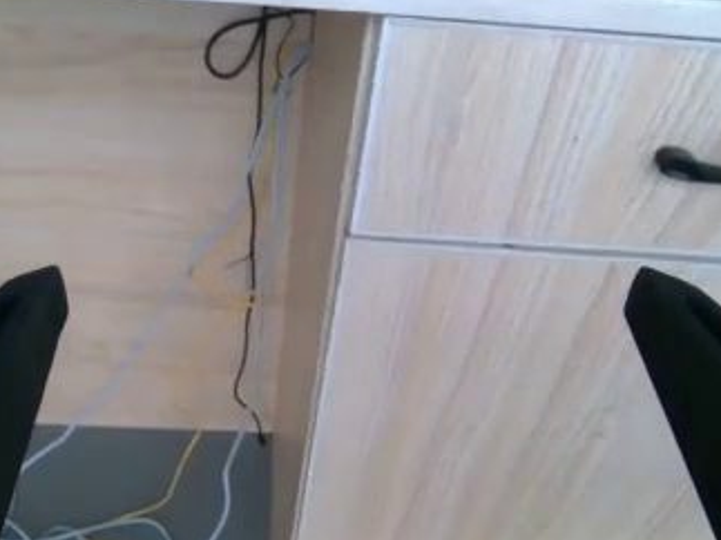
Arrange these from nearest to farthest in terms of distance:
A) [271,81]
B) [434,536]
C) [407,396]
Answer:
1. [407,396]
2. [434,536]
3. [271,81]

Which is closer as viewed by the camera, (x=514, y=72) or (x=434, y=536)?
(x=514, y=72)

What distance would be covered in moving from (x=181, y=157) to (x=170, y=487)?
546mm

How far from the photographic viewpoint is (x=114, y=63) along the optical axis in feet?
2.824

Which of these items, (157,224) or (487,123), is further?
(157,224)

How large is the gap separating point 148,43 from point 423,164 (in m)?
0.566

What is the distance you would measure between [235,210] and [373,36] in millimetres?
665

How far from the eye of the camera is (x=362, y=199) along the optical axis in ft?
1.340

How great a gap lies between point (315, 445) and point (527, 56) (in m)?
0.312

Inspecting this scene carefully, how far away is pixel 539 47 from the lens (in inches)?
14.26

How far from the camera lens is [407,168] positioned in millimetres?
398

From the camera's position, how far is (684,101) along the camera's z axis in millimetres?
387

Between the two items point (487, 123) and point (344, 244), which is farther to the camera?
point (344, 244)

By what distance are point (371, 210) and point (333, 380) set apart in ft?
0.458

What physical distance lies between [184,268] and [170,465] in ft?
1.172

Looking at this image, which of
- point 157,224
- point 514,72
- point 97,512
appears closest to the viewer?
point 514,72

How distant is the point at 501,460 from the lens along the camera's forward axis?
57.6 cm

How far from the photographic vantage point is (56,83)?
0.870 metres

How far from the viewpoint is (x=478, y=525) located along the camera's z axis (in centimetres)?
63.5

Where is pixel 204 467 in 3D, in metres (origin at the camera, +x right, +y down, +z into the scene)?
(-0.257, 0.326, 1.200)

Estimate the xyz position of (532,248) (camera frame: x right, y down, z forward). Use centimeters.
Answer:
(9.7, -1.1, 44.1)

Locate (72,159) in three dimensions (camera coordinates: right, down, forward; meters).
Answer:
(-0.363, -0.138, 0.930)

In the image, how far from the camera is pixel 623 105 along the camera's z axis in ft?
1.266
